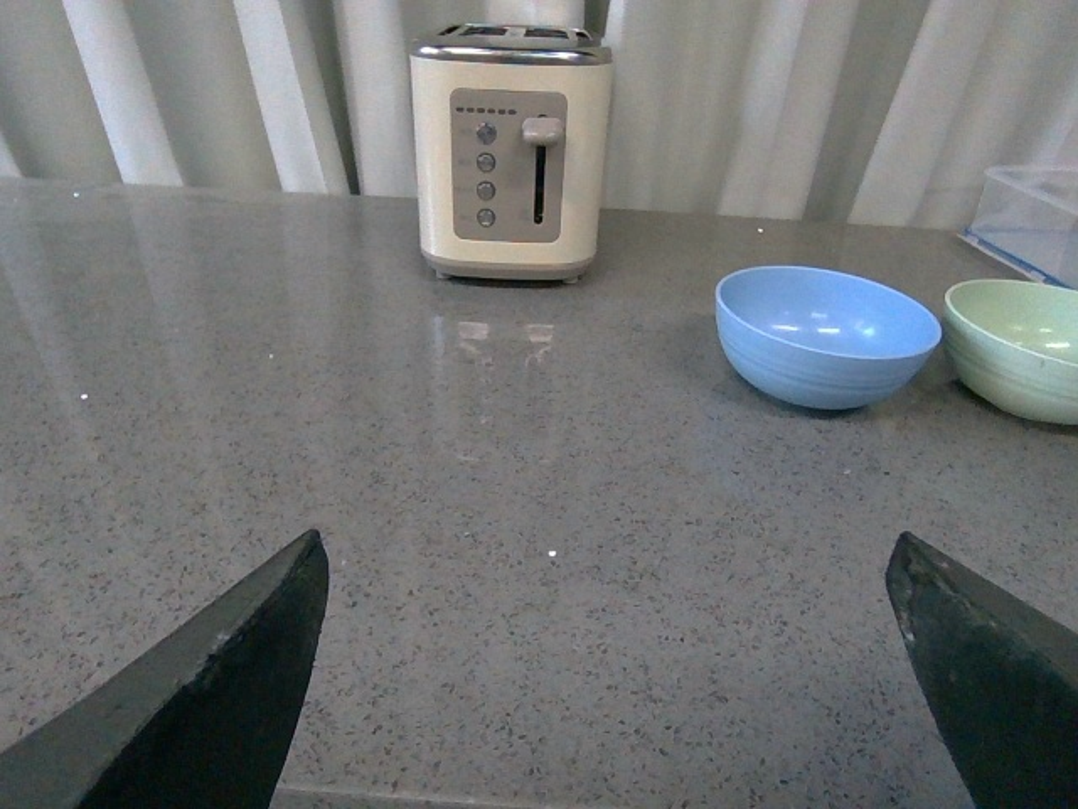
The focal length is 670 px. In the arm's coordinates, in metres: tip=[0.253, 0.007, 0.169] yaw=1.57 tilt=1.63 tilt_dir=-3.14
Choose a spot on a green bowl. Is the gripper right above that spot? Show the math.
Green bowl: pixel (1019, 383)
Where the gripper would land: below the image
Gap right in the image ≈ 0.275 m
Gap up in the image ≈ 0.274 m
Image right, in the arm's axes = (cos(yaw), sin(yaw)) = (cos(1.57), sin(1.57)) = (0.001, 1.000)
Image up, in the arm's axes = (-sin(yaw), cos(yaw)) = (-1.000, 0.001)
Move = gap right × image right + gap up × image up = 0.275 × (0.001, 1.000) + 0.274 × (-1.000, 0.001) = (-0.274, 0.275) m
New position = tip + move = (0.253, 0.007) + (-0.274, 0.275) = (-0.021, 0.282) m
Length of the move = √((-0.274)² + 0.275²) = 0.388 m
Lined up (within 0.02 m)? 0.388 ≥ 0.02, so no
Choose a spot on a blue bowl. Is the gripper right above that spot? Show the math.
Blue bowl: pixel (859, 332)
Where the gripper would land: below the image
Gap right in the image ≈ 0.211 m
Gap up in the image ≈ 0.347 m
Image right, in the arm's axes = (cos(yaw), sin(yaw)) = (cos(1.57), sin(1.57)) = (0.001, 1.000)
Image up, in the arm's axes = (-sin(yaw), cos(yaw)) = (-1.000, 0.001)
Move = gap right × image right + gap up × image up = 0.211 × (0.001, 1.000) + 0.347 × (-1.000, 0.001) = (-0.347, 0.211) m
New position = tip + move = (0.253, 0.007) + (-0.347, 0.211) = (-0.094, 0.218) m
Length of the move = √((-0.347)² + 0.211²) = 0.406 m
Lined up (within 0.02 m)? 0.406 ≥ 0.02, so no
